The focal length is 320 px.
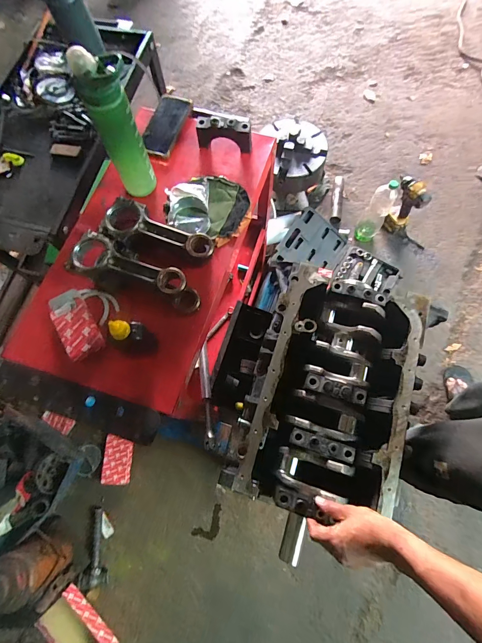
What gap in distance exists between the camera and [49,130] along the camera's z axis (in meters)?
0.815

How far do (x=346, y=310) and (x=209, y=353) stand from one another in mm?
388

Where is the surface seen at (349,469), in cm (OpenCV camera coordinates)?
(19.4, 26.4, 57.4)

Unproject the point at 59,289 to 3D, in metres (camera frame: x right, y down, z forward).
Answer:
(-0.357, -0.063, 0.632)

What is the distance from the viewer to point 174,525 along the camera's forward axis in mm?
1138

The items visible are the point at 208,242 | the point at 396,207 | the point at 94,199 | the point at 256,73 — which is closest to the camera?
the point at 208,242

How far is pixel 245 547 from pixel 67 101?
144.5cm

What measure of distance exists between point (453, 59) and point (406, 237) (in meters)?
1.374

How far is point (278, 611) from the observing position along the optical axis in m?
1.078

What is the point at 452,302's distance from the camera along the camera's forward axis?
138.2 cm

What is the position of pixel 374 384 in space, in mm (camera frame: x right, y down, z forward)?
(344, 163, 828)

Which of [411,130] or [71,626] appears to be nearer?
[71,626]

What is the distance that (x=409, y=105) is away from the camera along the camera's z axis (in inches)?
71.73

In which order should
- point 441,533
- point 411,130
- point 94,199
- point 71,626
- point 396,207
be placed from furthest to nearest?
point 411,130 → point 396,207 → point 441,533 → point 71,626 → point 94,199

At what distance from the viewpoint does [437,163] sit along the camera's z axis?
1622 mm

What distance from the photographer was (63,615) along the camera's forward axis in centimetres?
98.0

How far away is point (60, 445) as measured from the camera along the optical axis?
108.4cm

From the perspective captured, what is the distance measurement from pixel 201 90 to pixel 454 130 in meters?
1.410

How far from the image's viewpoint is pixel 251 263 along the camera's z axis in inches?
39.86

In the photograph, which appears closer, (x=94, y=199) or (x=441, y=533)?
(x=94, y=199)

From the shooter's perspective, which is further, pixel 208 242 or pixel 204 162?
pixel 204 162

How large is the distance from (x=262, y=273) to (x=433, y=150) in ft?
3.835

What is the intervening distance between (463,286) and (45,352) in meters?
1.563
